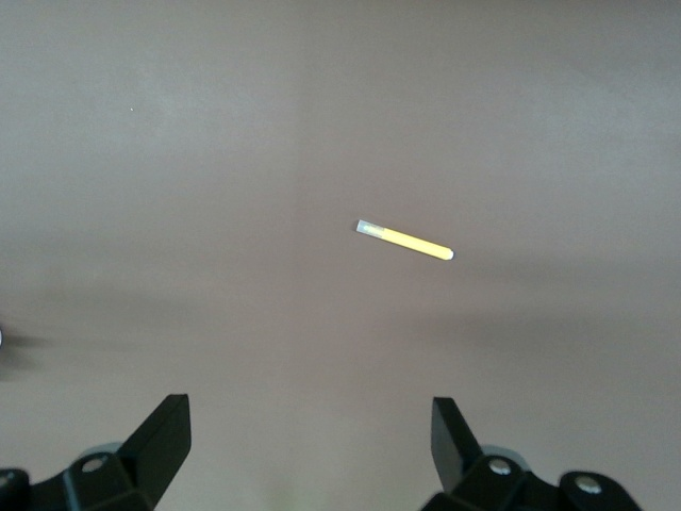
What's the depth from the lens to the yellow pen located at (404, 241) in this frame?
54.2cm.

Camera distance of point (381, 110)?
51.2cm.

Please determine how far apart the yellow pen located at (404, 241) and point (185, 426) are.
42.6cm.

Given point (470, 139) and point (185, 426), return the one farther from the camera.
Point (470, 139).

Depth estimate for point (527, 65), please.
49.5cm.

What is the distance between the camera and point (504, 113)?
50.8cm.

